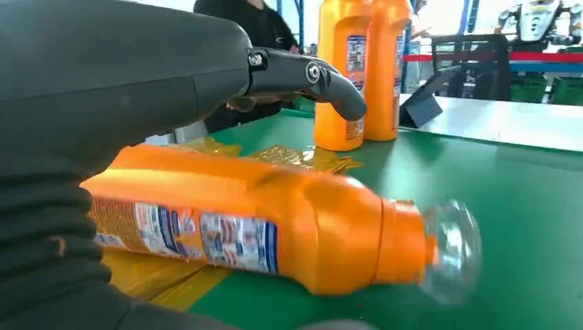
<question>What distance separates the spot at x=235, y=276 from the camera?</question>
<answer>21.9 centimetres</answer>
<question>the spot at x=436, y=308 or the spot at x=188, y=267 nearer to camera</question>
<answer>the spot at x=436, y=308</answer>
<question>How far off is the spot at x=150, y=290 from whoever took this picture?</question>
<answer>20.5 centimetres</answer>
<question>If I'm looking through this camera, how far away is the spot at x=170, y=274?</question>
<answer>21.9 centimetres</answer>
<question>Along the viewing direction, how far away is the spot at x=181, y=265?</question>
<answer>22.9 centimetres</answer>
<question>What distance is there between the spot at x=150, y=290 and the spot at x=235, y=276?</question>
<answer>5.9 centimetres</answer>
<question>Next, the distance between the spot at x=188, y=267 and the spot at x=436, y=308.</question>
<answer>17.7 centimetres</answer>
